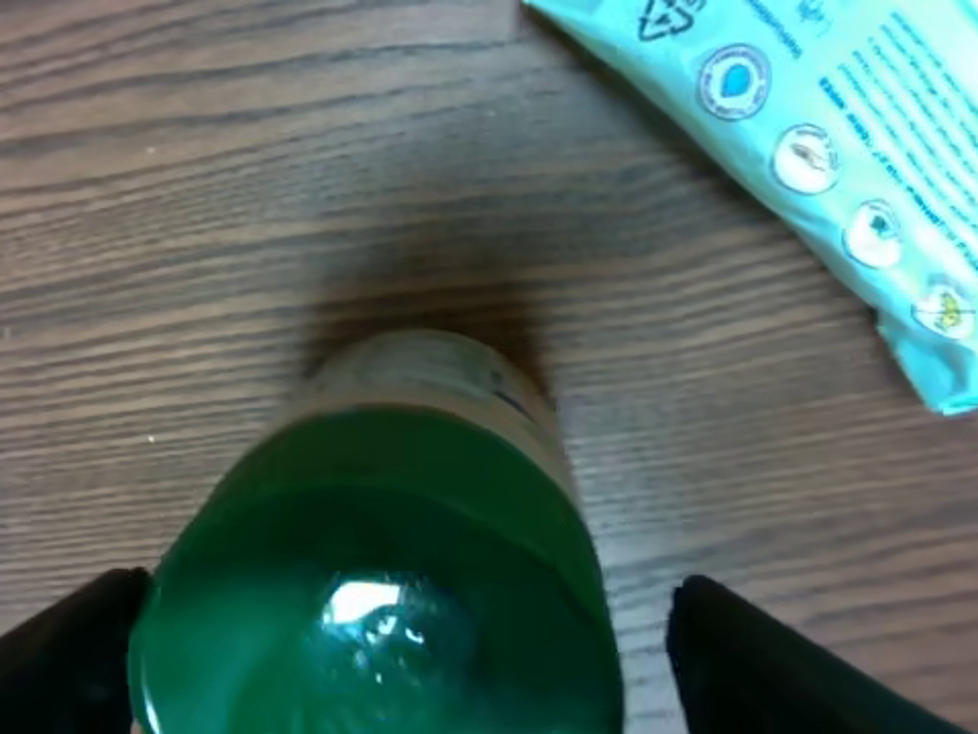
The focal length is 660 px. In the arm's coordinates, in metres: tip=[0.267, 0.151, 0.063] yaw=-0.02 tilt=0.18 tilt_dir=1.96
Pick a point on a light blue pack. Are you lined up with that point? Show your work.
Light blue pack: pixel (850, 164)
Spot straight below the gripper: (437, 430)
Error right in the picture ~ 0.075 m
Error up in the picture ~ 0.063 m
Picture right, in the arm's axes = (cos(yaw), sin(yaw)) = (cos(-0.02), sin(-0.02)) = (1.000, -0.020)
Picture up, in the arm's axes = (-sin(yaw), cos(yaw)) = (0.020, 1.000)
Move = error right * picture right + error up * picture up = 0.075 * (1.000, -0.020) + 0.063 * (0.020, 1.000) = (0.076, 0.061) m
Target = tip + move = (0.267, 0.151) + (0.076, 0.061) = (0.343, 0.212) m
Distance to move = sqrt(0.076**2 + 0.061**2) = 0.097 m
Lined up (within 0.02 m)? 0.097 >= 0.02, so no
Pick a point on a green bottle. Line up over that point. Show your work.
Green bottle: pixel (384, 551)
Spot straight below the gripper: (437, 430)
Error right in the picture ~ -0.001 m
Error up in the picture ~ 0.022 m (measured in the arm's xy plane; from this camera angle, the point appears below the landing spot)
Picture right, in the arm's axes = (cos(yaw), sin(yaw)) = (cos(-0.02), sin(-0.02)) = (1.000, -0.020)
Picture up, in the arm's axes = (-sin(yaw), cos(yaw)) = (0.020, 1.000)
Move = error right * picture right + error up * picture up = -0.001 * (1.000, -0.020) + 0.022 * (0.020, 1.000) = (-0.001, 0.022) m
Target = tip + move = (0.267, 0.151) + (-0.001, 0.022) = (0.266, 0.173) m
Distance to move = sqrt((-0.001)**2 + 0.022**2) = 0.022 m
Already lined up (within 0.02 m)? 0.022 >= 0.02, so no
